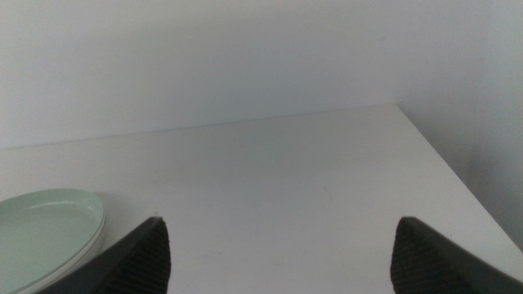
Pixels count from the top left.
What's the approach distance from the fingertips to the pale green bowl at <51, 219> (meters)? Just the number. 0.285
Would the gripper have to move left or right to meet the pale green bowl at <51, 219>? left
